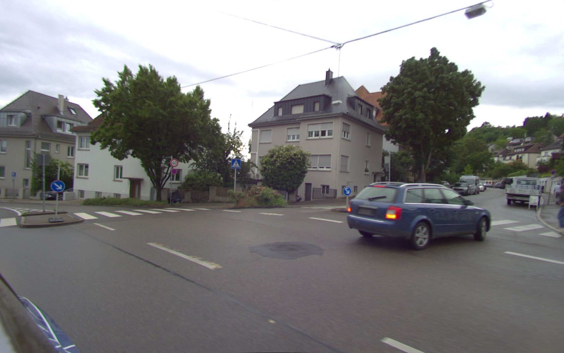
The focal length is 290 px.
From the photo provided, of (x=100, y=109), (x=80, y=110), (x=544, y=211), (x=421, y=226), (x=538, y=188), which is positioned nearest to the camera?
(x=421, y=226)

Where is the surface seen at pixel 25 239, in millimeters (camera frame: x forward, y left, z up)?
(8013, 6907, -1694)

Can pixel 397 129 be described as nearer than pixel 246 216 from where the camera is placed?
No

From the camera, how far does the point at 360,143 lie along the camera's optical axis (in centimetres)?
3070

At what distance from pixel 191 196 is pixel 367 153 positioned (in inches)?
743

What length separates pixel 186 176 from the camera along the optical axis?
3341 centimetres

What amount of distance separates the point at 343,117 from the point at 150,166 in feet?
56.8

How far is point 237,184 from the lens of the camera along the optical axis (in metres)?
33.0

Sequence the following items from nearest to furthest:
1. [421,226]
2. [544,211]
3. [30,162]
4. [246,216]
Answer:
[421,226]
[246,216]
[544,211]
[30,162]

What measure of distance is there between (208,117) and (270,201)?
8.46m

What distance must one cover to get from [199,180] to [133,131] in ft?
36.4

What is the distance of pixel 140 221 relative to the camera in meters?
11.5

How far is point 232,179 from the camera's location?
28755 mm

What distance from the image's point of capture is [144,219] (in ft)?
41.2

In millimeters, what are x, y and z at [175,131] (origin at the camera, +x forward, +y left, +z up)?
(22664, 7864, 3273)

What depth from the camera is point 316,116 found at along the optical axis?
28365mm

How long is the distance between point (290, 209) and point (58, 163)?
31155 millimetres

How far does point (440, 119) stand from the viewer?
27.0m

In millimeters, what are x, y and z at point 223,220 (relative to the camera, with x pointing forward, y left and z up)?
(11095, 2065, -1662)

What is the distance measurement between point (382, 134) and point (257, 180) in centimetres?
1605

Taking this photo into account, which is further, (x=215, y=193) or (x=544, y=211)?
(x=215, y=193)

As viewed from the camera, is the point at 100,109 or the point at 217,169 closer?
the point at 100,109

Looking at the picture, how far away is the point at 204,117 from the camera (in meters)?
22.6
